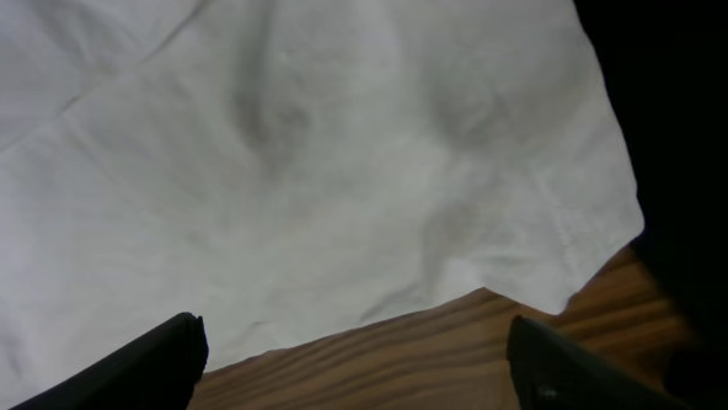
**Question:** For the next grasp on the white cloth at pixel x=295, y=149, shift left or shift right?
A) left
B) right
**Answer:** A)

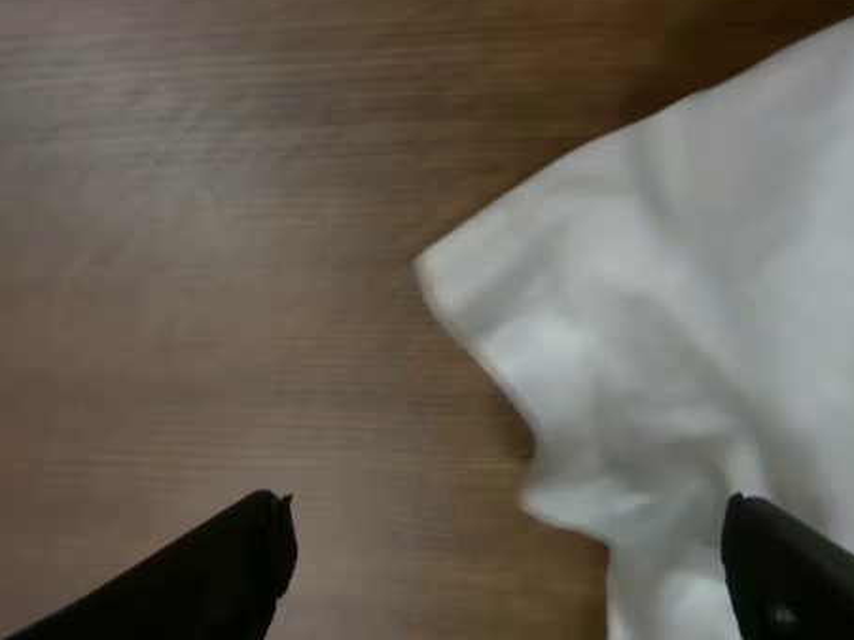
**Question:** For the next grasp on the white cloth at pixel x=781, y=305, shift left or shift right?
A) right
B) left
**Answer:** A)

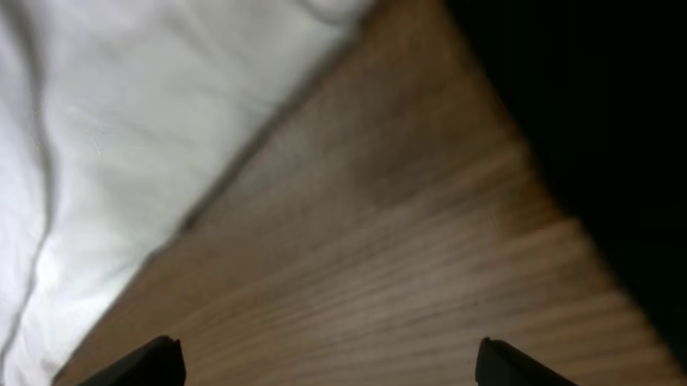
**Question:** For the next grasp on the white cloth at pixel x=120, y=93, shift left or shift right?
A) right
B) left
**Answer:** B)

